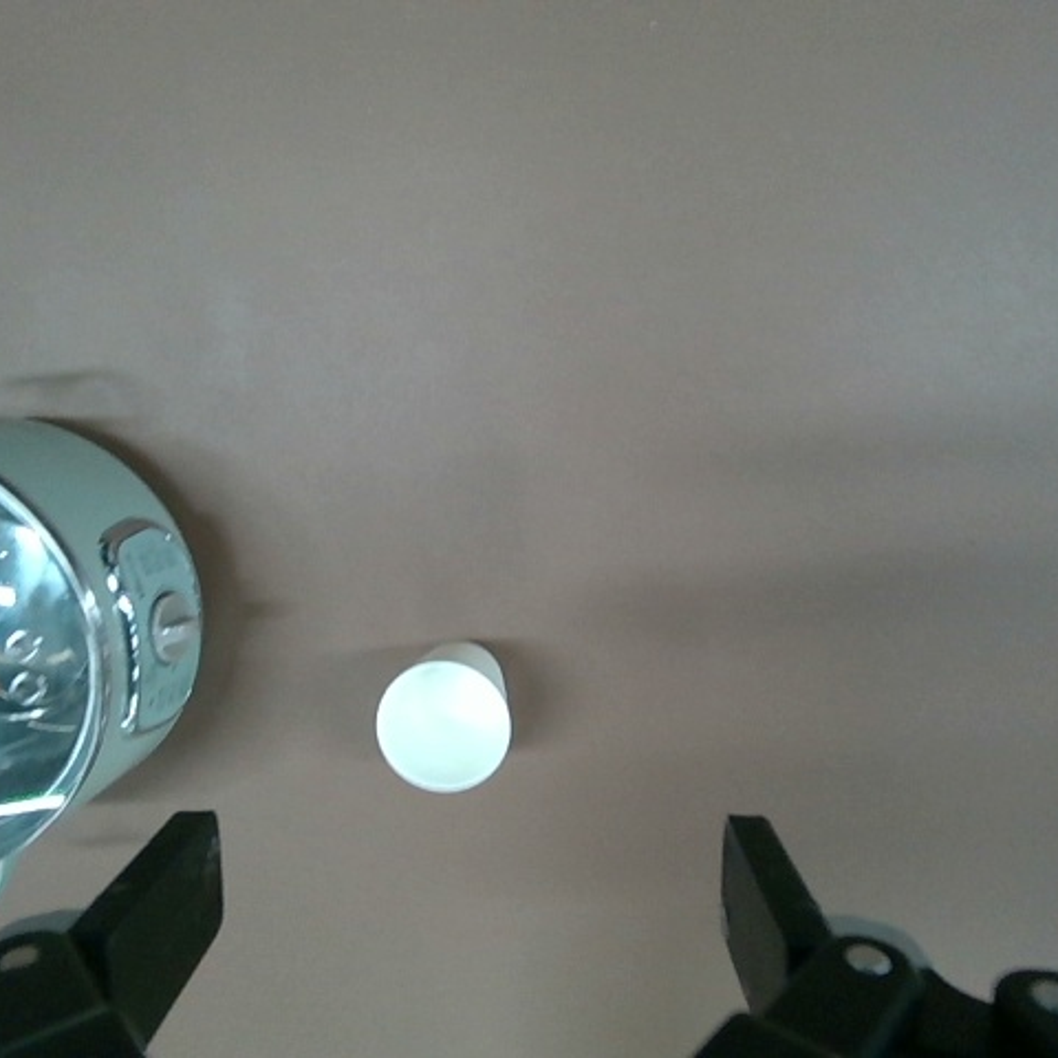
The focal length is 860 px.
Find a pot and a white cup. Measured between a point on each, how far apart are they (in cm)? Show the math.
Pot: pixel (5, 585), depth ≈ 51.7 cm
White cup: pixel (441, 717), depth ≈ 48.7 cm
Offset across the image ≈ 27.9 cm
Depth offset = 51.7 − 48.7 = 3.0 cm
Distance = √(offset across the image² + depth offset²) = √(27.9² + 3.0²) = 28.1 cm
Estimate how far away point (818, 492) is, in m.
0.541
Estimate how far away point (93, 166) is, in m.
0.530
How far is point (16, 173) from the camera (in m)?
0.532
